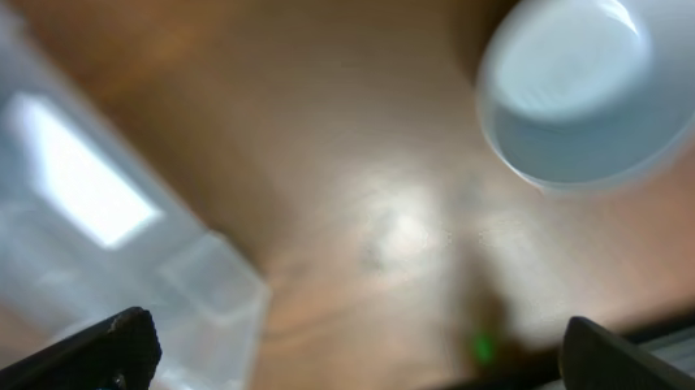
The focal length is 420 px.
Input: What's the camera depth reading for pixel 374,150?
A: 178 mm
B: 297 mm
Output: B
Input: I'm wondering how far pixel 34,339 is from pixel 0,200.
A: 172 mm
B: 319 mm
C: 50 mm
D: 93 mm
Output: A
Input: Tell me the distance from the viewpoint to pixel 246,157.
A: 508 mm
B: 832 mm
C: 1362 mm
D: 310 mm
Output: D
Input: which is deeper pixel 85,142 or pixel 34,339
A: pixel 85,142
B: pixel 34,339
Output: B
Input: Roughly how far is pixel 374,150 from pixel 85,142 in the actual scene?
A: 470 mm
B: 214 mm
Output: B
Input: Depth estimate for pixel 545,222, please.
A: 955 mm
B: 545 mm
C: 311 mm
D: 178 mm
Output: C
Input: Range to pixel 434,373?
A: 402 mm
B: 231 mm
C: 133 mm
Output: A
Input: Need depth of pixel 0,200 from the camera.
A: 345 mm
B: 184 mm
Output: A
